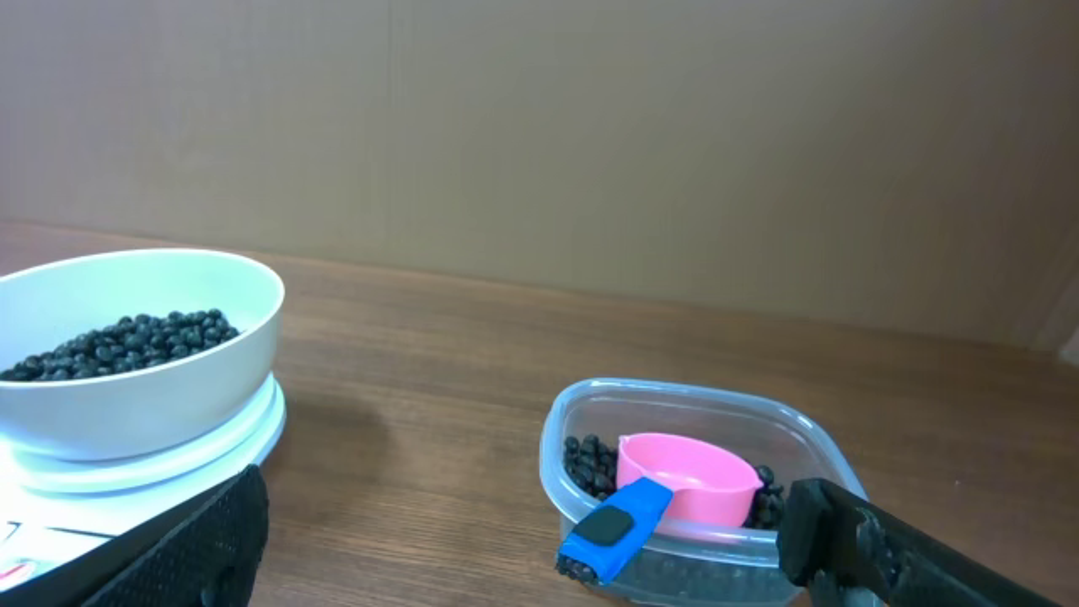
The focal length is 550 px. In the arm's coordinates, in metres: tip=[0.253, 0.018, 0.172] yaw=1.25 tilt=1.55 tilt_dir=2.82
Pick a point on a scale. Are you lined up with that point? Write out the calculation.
Scale: at (73, 503)
Spot straight below the gripper: below the image
Offset right in the image ≈ -0.222 m
Offset up in the image ≈ 0.133 m
Image right, in the arm's axes = (cos(yaw), sin(yaw)) = (cos(1.25), sin(1.25)) = (0.315, 0.949)
Image up, in the arm's axes = (-sin(yaw), cos(yaw)) = (-0.949, 0.315)
Move = offset right · image right + offset up · image up = -0.222 · (0.315, 0.949) + 0.133 · (-0.949, 0.315) = (-0.196, -0.169) m
Target = tip + move = (0.253, 0.018) + (-0.196, -0.169) = (0.057, -0.151) m
Distance to move = √((-0.196)² + (-0.169)²) = 0.259 m
Lined up (within 0.02 m)? 0.259 ≥ 0.02, so no
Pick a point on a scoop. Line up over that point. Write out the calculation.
Scoop: at (687, 488)
Spot straight below the gripper: below the image
Offset right in the image ≈ 0.083 m
Offset up in the image ≈ 0.127 m
Image right, in the arm's axes = (cos(yaw), sin(yaw)) = (cos(1.25), sin(1.25)) = (0.315, 0.949)
Image up, in the arm's axes = (-sin(yaw), cos(yaw)) = (-0.949, 0.315)
Move = offset right · image right + offset up · image up = 0.083 · (0.315, 0.949) + 0.127 · (-0.949, 0.315) = (-0.094, 0.119) m
Target = tip + move = (0.253, 0.018) + (-0.094, 0.119) = (0.159, 0.137) m
Distance to move = √((-0.094)² + 0.119²) = 0.152 m
Lined up to begin with (within 0.02 m)? 0.152 ≥ 0.02, so no
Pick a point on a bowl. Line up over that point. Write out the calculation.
Bowl: at (128, 413)
Spot straight below the gripper: below the image
Offset right in the image ≈ -0.186 m
Offset up in the image ≈ 0.139 m
Image right, in the arm's axes = (cos(yaw), sin(yaw)) = (cos(1.25), sin(1.25)) = (0.315, 0.949)
Image up, in the arm's axes = (-sin(yaw), cos(yaw)) = (-0.949, 0.315)
Move = offset right · image right + offset up · image up = -0.186 · (0.315, 0.949) + 0.139 · (-0.949, 0.315) = (-0.191, -0.133) m
Target = tip + move = (0.253, 0.018) + (-0.191, -0.133) = (0.062, -0.115) m
Distance to move = √((-0.191)² + (-0.133)²) = 0.233 m
Lined up to begin with (within 0.02 m)? 0.233 ≥ 0.02, so no
